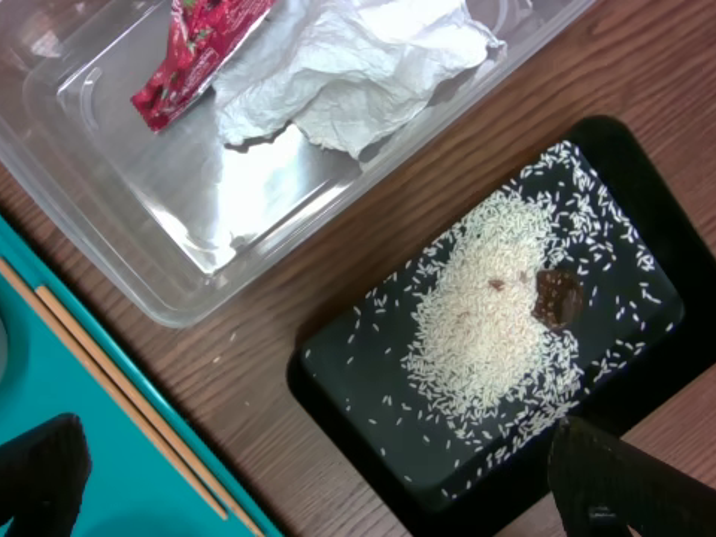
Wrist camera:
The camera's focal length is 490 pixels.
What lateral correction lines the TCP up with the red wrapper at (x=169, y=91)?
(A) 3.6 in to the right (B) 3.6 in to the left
B
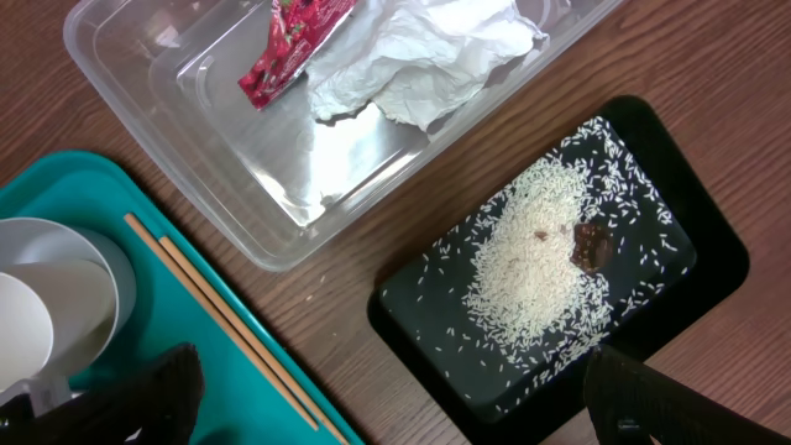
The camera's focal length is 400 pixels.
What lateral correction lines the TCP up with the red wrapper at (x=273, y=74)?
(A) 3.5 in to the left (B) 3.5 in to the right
A
